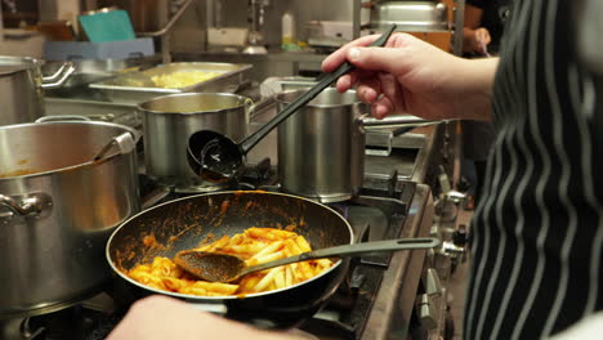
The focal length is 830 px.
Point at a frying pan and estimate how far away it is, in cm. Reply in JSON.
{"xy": [233, 220], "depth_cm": 113.8}
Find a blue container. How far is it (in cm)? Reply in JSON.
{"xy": [107, 26], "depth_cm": 241.9}
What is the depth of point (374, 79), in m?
1.220
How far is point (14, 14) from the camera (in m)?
2.532
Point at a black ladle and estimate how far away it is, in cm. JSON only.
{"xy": [231, 153], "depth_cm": 116.3}
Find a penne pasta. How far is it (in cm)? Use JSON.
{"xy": [250, 254], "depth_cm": 103.8}
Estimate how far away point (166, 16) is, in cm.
298.2
